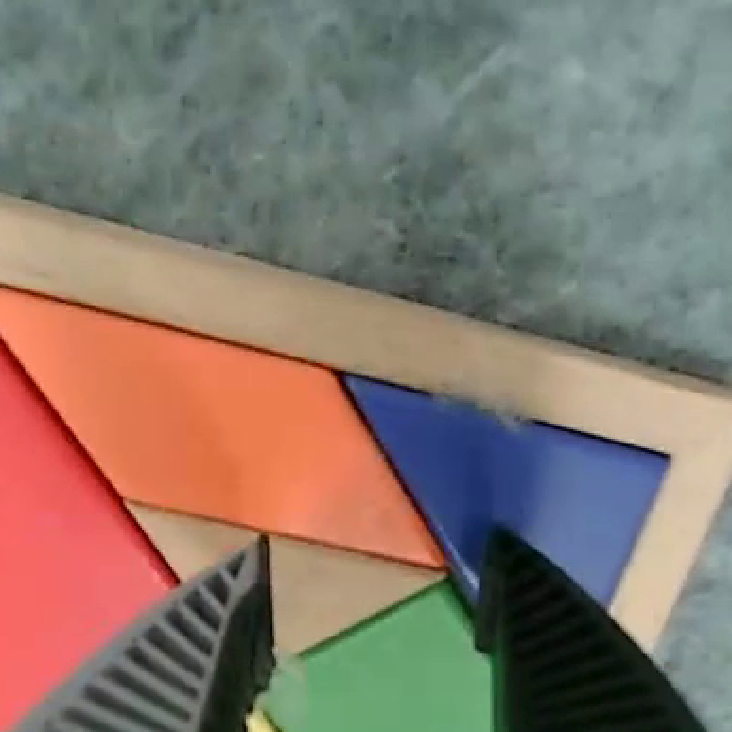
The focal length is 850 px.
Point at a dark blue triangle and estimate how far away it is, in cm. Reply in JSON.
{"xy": [540, 483], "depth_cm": 12.4}
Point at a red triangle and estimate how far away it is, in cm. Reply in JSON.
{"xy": [2, 568], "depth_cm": 12.5}
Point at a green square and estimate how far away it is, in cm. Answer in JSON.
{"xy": [388, 710], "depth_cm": 13.6}
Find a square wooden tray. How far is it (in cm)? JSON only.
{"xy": [273, 292], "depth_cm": 11.2}
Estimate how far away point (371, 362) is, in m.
0.116
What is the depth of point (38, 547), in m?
0.124
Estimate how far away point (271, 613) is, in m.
0.120
